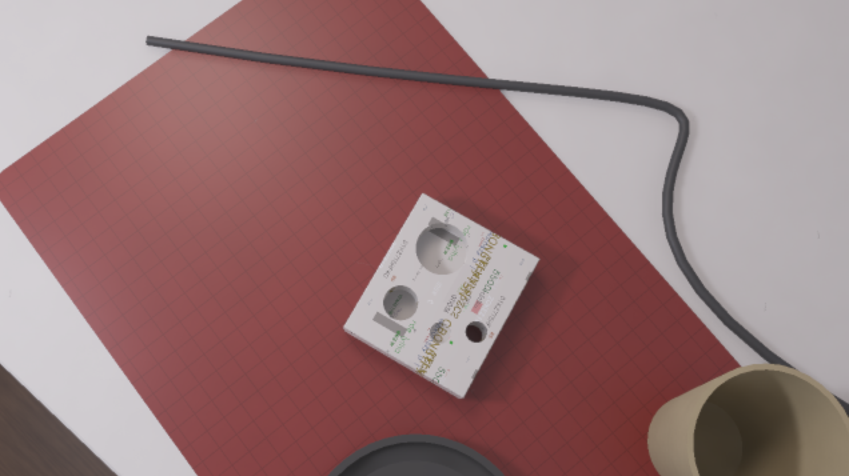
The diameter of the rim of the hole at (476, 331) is 0.5in.
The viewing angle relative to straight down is 12 degrees.
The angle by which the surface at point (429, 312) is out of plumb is 90 degrees.
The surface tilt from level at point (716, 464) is 0 degrees.
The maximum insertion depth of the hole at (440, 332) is 0.2in.
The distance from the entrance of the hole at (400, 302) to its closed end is 0.8in.
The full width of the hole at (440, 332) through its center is 0.5in.
